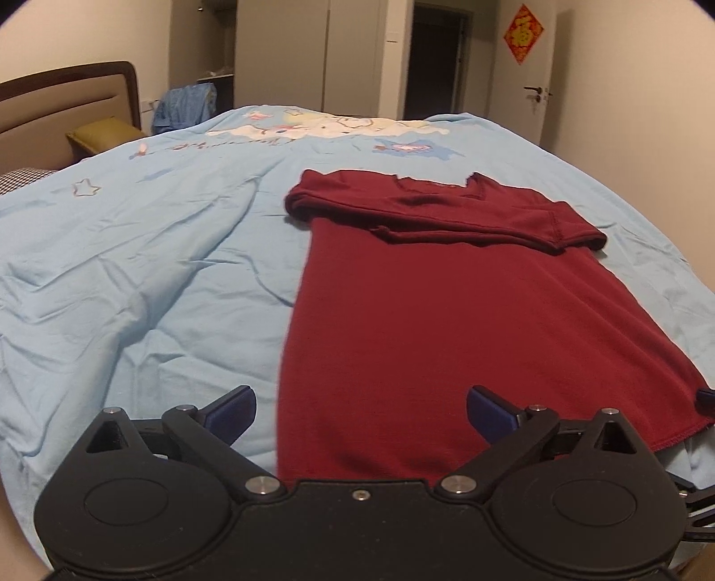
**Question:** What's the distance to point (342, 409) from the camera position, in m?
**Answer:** 0.182 m

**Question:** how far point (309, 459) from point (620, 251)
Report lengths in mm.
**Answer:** 575 mm

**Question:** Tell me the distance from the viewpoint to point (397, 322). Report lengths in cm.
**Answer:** 24.6 cm

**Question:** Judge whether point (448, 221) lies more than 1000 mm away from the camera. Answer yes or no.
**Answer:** no

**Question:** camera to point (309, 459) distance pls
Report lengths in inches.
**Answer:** 6.3 in

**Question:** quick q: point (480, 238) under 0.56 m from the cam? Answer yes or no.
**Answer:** yes

